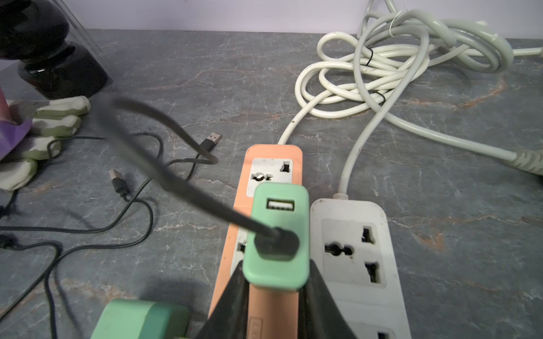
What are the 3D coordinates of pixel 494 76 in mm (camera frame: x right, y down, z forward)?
(265, -98, 227)

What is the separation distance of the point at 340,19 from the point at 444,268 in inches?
14.52

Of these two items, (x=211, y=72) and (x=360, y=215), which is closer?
(x=360, y=215)

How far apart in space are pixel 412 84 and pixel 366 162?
13.4 cm

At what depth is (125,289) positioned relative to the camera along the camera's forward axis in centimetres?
14.5

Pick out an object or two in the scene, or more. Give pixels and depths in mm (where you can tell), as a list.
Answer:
- green USB adapter [277, 272]
- orange power strip [273, 154]: 158 mm
- black cable [206, 202]
- white power strip [352, 244]: 116 mm

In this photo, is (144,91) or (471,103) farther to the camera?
(144,91)

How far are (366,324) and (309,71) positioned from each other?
0.231 meters

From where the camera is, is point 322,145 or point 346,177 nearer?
point 346,177

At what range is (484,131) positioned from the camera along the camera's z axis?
18.6 centimetres

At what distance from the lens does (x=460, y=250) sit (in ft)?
0.443

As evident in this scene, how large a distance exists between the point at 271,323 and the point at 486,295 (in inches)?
5.40

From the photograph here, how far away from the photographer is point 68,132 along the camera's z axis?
25.0cm

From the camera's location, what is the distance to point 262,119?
0.231 metres

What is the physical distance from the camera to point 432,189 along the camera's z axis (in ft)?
0.527

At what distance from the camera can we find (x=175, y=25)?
452 mm

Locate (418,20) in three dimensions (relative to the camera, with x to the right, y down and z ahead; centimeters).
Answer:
(14.4, -13.3, 18.7)

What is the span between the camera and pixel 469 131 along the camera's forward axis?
0.189 meters
